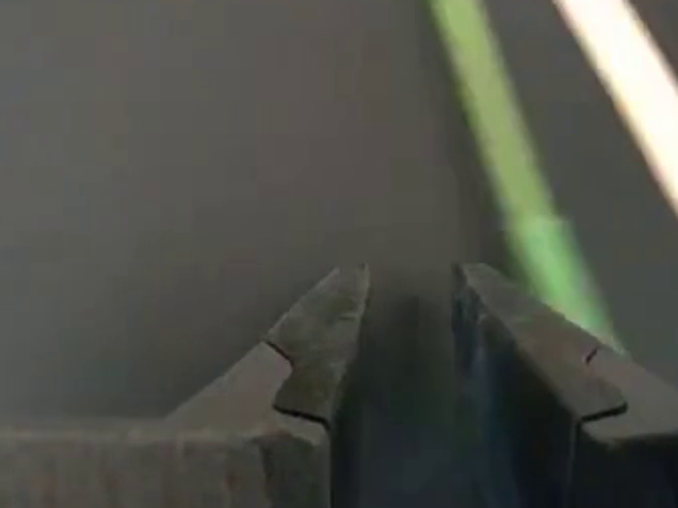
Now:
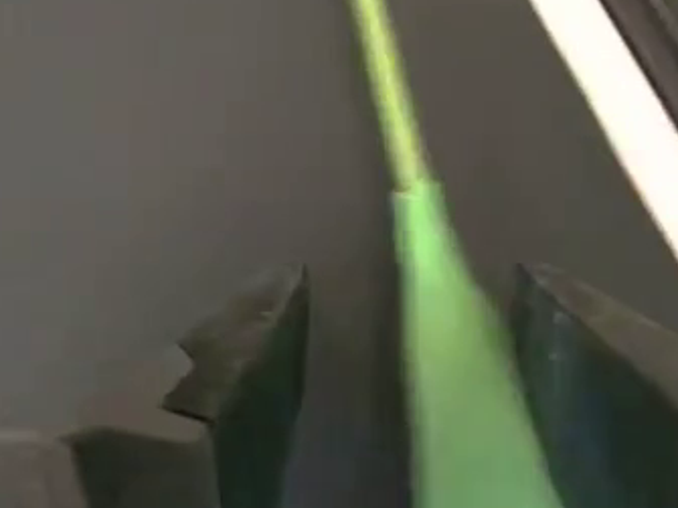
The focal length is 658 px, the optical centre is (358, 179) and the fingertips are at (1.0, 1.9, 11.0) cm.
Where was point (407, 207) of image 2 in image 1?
[539, 242]
